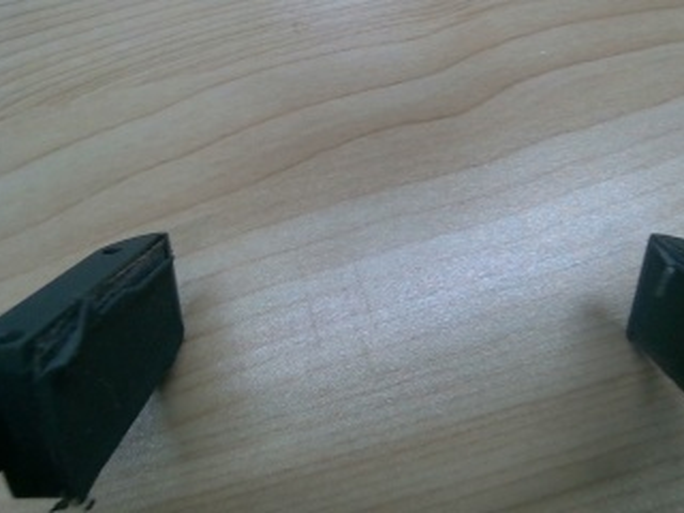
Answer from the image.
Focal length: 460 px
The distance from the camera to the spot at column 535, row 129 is 114 mm.
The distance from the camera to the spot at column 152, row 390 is 81 mm.
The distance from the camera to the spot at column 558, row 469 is 87 mm.
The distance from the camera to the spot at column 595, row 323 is 96 mm.
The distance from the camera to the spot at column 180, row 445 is 92 mm.
